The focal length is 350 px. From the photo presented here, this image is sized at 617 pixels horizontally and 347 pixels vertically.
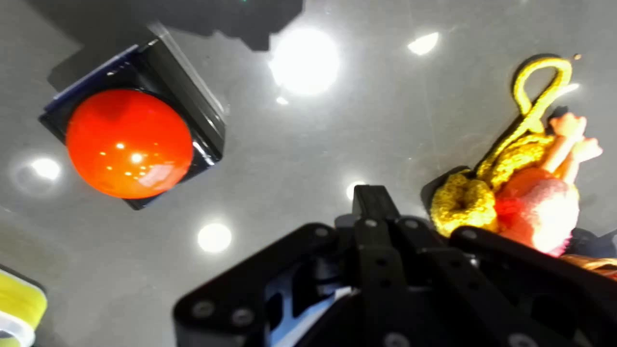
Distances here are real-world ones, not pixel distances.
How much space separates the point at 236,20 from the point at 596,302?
12.32 inches

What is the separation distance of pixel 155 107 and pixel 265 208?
7.58 inches

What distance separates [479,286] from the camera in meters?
0.089

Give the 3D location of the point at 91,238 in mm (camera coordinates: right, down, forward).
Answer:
(-246, 72, 399)

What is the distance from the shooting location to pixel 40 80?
1.029 feet

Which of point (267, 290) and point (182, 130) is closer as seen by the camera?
point (267, 290)

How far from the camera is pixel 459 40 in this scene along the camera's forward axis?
357mm

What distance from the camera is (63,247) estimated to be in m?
0.399

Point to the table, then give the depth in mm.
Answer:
(289, 154), 384 mm

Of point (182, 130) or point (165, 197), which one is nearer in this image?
point (182, 130)

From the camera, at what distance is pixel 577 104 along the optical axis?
419 millimetres

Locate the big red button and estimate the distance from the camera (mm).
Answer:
(129, 143), 241 mm

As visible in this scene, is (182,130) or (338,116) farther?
(338,116)

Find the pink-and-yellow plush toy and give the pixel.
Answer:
(520, 197)

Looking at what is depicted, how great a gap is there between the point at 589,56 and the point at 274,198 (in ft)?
1.260

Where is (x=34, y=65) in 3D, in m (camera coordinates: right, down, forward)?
(-0.238, -0.095, 0.307)

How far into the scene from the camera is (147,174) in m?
0.254

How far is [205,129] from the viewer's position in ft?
0.974

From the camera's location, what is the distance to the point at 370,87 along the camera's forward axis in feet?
1.189

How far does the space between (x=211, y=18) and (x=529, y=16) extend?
12.37 inches
